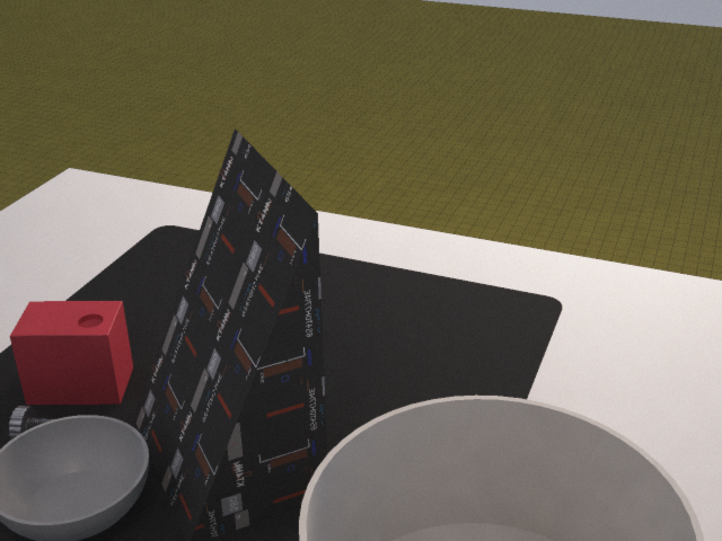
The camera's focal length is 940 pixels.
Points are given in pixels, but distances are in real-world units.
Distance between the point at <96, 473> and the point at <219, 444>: 10.6 centimetres
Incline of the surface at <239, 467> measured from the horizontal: 90 deg
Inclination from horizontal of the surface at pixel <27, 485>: 47 deg
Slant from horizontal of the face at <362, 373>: 0 deg
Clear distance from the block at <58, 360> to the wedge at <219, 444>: 1.9 centimetres
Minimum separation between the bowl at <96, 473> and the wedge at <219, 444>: 1.6 centimetres
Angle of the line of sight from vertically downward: 60 deg
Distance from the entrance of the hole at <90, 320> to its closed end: 0.4 centimetres
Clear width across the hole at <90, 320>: 1.7 centimetres
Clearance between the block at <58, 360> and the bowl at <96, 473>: 5.3 centimetres
